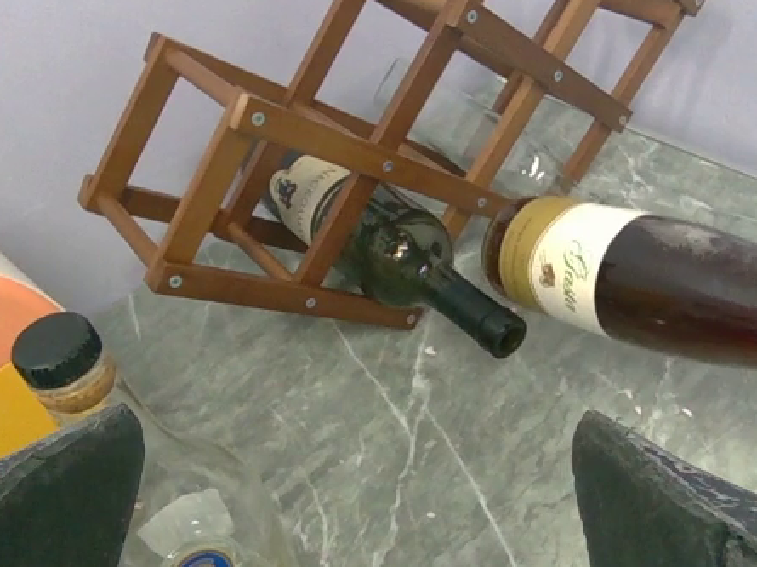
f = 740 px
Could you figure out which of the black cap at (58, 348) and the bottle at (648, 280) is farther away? the bottle
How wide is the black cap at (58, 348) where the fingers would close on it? about 2.8 cm
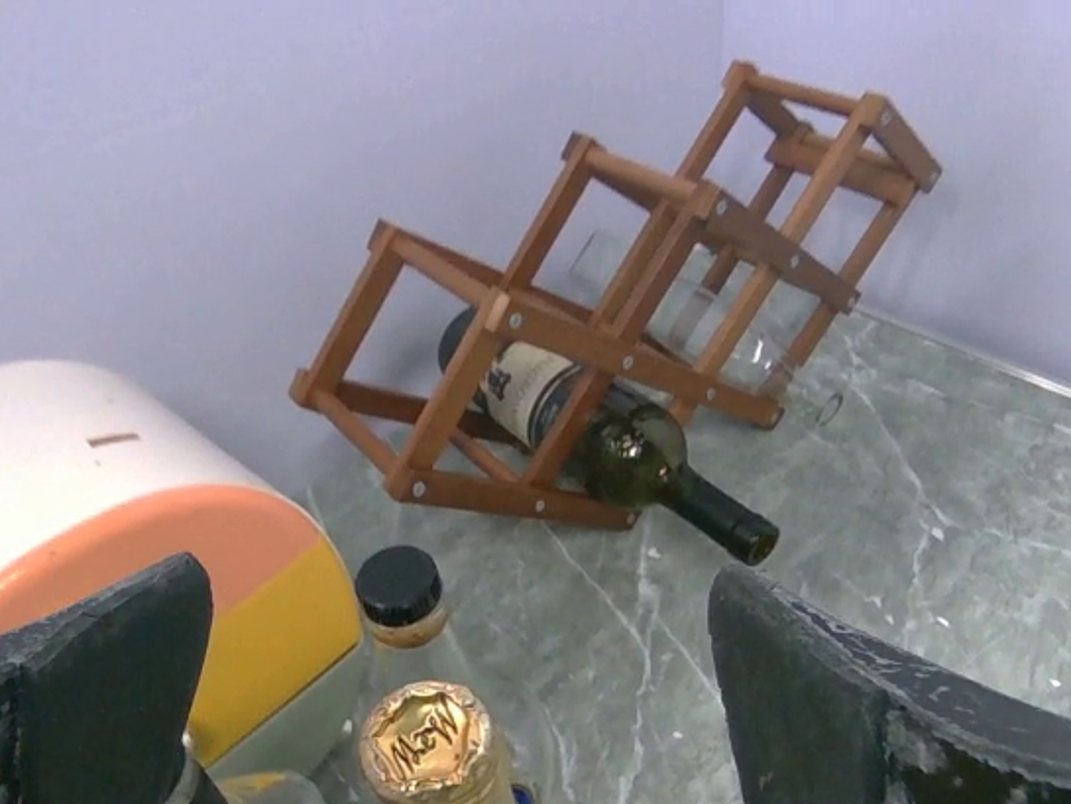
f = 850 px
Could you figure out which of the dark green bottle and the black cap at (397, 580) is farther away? the dark green bottle
